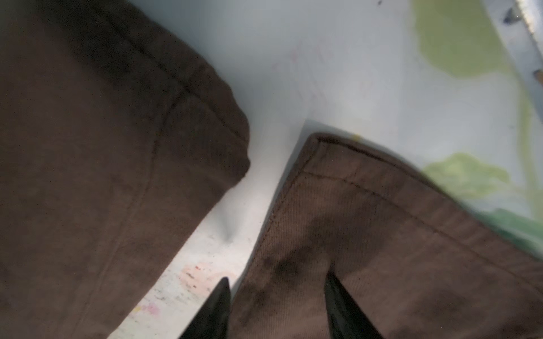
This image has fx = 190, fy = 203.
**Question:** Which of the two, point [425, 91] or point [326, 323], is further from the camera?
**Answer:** point [326, 323]

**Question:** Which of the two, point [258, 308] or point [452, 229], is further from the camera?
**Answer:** point [258, 308]

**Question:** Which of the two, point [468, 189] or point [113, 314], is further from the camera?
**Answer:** point [113, 314]

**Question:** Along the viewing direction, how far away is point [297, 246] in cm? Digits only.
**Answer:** 10.5

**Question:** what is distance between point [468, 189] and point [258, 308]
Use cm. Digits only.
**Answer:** 12.9

